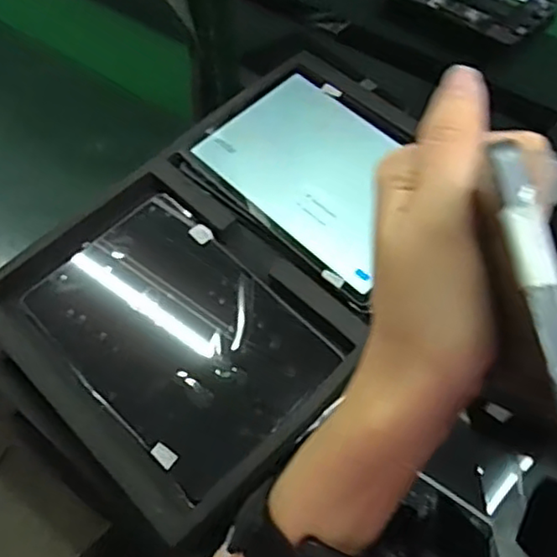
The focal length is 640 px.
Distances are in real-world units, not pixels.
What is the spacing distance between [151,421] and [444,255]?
38.3 centimetres

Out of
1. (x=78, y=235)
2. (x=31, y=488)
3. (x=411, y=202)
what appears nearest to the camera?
(x=411, y=202)

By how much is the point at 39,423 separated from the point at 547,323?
53.7 cm

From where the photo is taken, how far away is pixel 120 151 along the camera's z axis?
97.9 centimetres

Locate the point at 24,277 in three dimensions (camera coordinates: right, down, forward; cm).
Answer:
(-23.4, -0.1, 59.7)

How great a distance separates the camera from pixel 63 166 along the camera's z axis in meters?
0.965

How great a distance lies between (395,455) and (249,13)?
97.3cm

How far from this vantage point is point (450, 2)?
3.667 ft

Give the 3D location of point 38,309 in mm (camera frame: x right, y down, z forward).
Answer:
(-217, 28, 583)

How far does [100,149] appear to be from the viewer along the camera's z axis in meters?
0.977

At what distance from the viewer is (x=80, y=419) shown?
52.2 cm

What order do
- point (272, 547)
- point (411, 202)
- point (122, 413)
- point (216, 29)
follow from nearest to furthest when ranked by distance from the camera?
point (411, 202) < point (272, 547) < point (122, 413) < point (216, 29)

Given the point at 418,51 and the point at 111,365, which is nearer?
the point at 111,365

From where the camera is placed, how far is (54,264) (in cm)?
60.4

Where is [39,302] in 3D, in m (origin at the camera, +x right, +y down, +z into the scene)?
(-0.217, 0.022, 0.586)

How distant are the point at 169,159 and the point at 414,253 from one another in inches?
19.36

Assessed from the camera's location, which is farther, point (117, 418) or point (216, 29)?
point (216, 29)

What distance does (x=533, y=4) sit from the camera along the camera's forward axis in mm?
1109

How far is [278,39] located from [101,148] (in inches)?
13.16

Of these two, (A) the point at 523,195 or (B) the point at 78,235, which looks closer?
(A) the point at 523,195

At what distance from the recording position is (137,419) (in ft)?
1.713

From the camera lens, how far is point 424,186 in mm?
197

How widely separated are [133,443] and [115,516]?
4.60 inches
